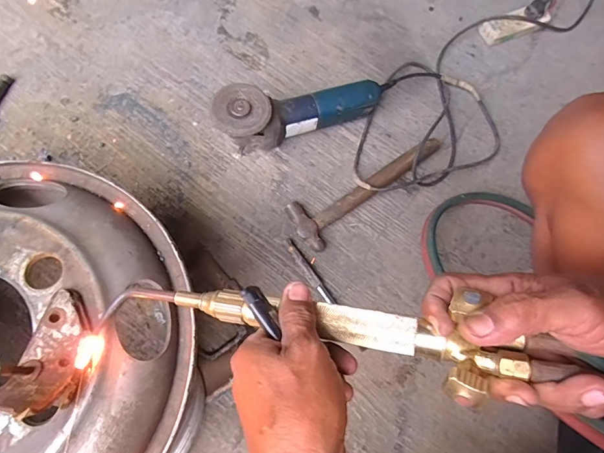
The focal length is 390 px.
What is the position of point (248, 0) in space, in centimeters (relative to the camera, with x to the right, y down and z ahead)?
(-11.1, -46.1, 79.1)

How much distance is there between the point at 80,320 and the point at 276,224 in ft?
1.10

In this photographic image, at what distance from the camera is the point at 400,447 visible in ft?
1.80

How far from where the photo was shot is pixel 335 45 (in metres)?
0.76

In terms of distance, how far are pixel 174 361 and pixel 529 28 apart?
2.919ft

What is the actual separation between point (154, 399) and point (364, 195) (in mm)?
419

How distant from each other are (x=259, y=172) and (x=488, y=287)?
0.47 metres

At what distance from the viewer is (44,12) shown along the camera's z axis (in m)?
0.75

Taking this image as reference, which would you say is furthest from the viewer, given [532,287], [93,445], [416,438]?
[416,438]

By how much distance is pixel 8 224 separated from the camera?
39.3 cm

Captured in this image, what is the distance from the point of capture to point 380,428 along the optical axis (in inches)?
21.79

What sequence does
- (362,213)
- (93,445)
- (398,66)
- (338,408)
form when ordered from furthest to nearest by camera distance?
1. (398,66)
2. (362,213)
3. (93,445)
4. (338,408)

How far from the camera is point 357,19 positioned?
0.79 m

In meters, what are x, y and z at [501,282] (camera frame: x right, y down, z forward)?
(0.134, 0.038, 0.268)

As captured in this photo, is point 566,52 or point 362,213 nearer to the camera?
point 362,213

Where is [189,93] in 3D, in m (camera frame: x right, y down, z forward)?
(-0.207, -0.242, 0.704)

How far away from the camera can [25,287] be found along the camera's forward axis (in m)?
0.37

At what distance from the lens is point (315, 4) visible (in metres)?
0.80

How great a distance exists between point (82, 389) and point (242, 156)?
17.28 inches

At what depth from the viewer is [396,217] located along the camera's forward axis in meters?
0.66

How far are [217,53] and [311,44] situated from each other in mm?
183

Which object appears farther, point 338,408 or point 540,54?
point 540,54
